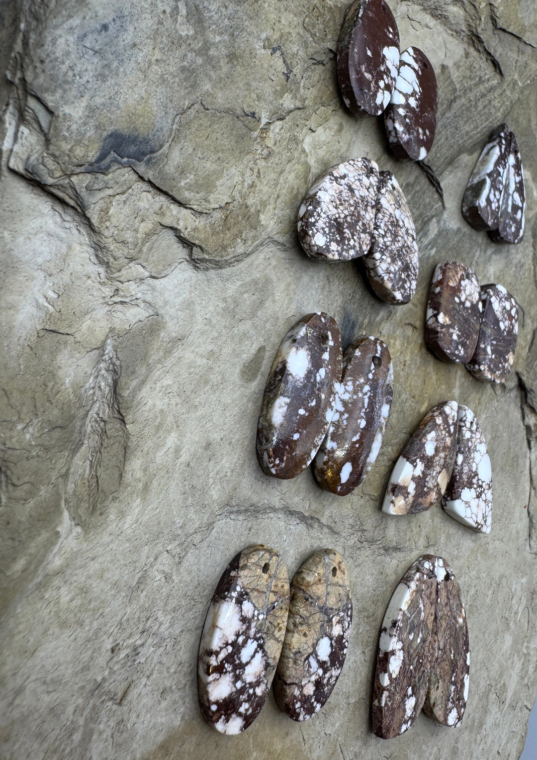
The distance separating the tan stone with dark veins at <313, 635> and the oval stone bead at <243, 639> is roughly sixteen millimetres.
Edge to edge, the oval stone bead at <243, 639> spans thirteen millimetres.
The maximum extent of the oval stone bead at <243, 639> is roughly thirty-one millimetres.
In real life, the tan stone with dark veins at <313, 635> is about thirty-one millimetres long.
